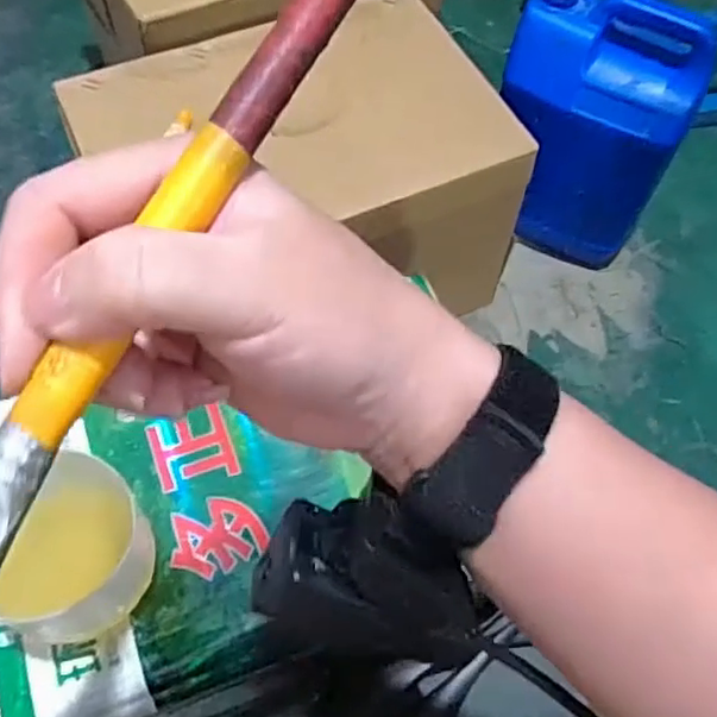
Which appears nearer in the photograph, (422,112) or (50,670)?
(50,670)

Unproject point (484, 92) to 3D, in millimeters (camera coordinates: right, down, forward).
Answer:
(113, -238, 657)

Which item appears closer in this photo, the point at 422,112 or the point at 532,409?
the point at 532,409

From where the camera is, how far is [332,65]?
27.08 inches

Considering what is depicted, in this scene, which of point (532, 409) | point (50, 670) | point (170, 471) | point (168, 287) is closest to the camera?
point (168, 287)

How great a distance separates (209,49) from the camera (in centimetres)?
66.5

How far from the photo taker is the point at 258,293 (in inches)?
6.66

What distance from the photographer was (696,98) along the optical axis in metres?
0.671

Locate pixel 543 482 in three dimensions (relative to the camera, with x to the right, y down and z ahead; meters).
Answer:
(0.052, 0.034, 0.206)

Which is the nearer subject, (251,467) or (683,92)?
(251,467)

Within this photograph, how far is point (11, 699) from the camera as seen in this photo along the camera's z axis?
43.7 cm

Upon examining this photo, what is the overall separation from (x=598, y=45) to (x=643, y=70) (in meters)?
0.048

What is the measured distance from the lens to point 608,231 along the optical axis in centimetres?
81.7

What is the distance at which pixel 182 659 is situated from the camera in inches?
17.75

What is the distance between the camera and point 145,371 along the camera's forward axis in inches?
7.76

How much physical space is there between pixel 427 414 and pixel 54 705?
13.82 inches

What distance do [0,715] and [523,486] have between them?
374mm

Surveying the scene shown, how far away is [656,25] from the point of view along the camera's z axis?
0.654 m

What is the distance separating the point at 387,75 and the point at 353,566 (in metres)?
0.568

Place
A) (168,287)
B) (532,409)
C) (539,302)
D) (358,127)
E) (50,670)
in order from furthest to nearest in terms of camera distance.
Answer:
1. (539,302)
2. (358,127)
3. (50,670)
4. (532,409)
5. (168,287)

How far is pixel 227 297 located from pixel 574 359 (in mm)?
727

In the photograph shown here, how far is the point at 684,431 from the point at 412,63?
49.2 centimetres

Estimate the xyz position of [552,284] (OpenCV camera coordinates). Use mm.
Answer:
(230, -88, 873)
